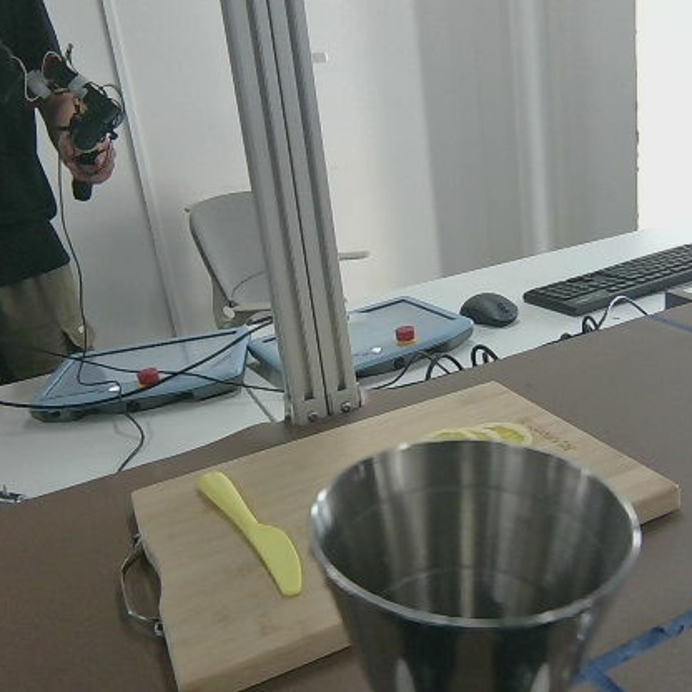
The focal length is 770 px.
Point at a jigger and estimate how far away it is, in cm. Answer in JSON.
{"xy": [454, 656], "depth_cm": 16.3}
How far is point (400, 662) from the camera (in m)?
0.17
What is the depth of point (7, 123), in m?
1.44
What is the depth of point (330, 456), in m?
0.61
